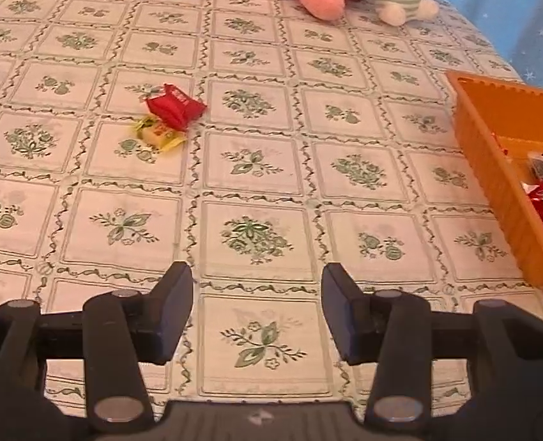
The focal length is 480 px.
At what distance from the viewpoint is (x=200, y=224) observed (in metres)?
0.367

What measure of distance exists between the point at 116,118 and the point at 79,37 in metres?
0.164

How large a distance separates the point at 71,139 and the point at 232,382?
25.7 cm

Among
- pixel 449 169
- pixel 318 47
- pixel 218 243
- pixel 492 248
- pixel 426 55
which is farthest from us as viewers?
pixel 426 55

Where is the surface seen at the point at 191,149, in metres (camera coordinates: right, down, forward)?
(-0.072, -0.063, 0.420)

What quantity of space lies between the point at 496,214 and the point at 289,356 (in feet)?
0.845

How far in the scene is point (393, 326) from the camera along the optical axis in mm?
91

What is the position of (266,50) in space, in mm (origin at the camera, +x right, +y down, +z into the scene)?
(-5, -206, 558)

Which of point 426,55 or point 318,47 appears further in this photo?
point 426,55

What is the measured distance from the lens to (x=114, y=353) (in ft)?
0.255

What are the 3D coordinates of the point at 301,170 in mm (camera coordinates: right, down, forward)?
(27, -45, 431)

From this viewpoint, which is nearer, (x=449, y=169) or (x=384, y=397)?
(x=384, y=397)

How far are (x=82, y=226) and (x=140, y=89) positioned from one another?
186mm

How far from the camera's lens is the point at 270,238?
1.223 ft

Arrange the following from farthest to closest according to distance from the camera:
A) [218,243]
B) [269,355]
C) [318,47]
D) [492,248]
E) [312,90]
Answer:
[318,47], [312,90], [492,248], [218,243], [269,355]

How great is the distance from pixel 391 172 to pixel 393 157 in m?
0.023

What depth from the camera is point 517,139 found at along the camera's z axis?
21.19 inches

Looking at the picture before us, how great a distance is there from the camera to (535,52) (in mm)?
938

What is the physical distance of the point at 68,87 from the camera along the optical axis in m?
0.445

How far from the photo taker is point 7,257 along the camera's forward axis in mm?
307

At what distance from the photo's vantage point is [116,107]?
0.440m

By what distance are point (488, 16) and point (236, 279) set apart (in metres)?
0.917

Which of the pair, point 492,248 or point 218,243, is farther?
point 492,248
